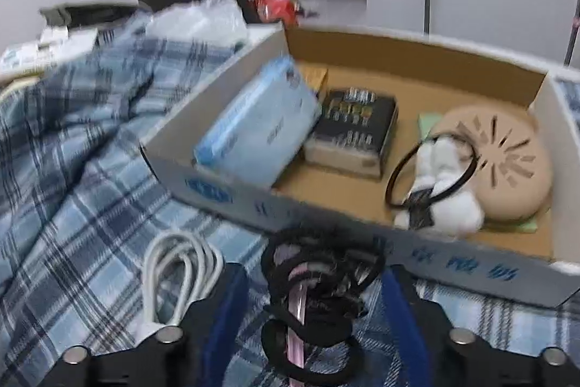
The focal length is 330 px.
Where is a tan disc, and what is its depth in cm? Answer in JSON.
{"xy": [507, 155], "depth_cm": 17.0}
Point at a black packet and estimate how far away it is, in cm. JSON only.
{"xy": [355, 128], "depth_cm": 19.8}
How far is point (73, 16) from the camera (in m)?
0.40
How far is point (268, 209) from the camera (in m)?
0.16
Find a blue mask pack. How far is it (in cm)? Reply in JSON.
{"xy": [258, 128], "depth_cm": 17.1}
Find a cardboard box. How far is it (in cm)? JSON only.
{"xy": [420, 257], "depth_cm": 13.4}
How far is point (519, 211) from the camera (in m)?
0.15
